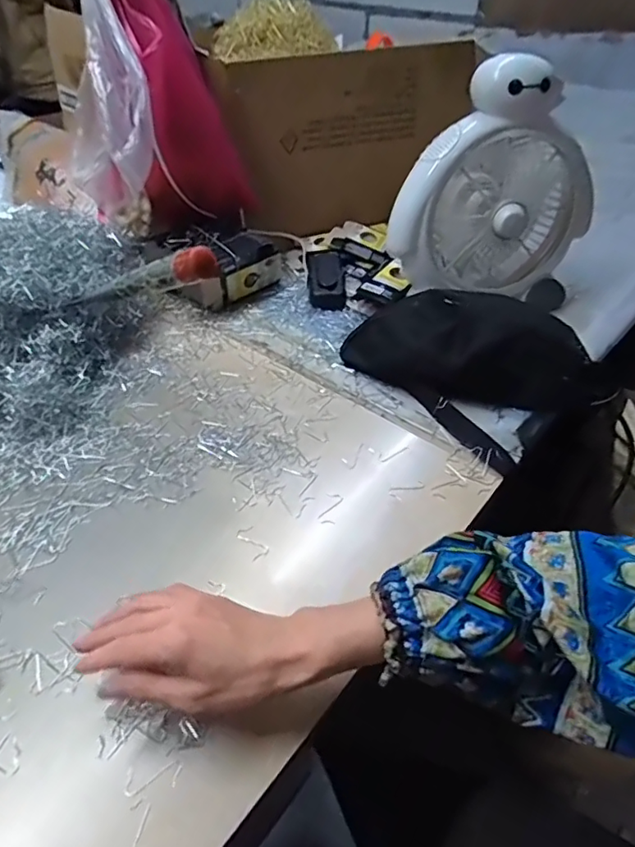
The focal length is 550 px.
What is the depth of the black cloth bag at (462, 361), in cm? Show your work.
Endpoints: (339, 356), (584, 347)
True span ~ 26.4 cm
Apparent span = sqrt((584 - 339)**2 + (356 - 347)**2) = 245 px
Distance from the camera = focal length * true span / apparent span = 550 * 26.4 / 245 = 59.3 cm
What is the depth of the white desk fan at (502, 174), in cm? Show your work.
Endpoints: (514, 52), (514, 297)
True span ~ 29.5 cm
Apparent span = 297 - 52 = 245 px
Distance from the camera = focal length * true span / apparent span = 550 * 29.5 / 245 = 66.2 cm
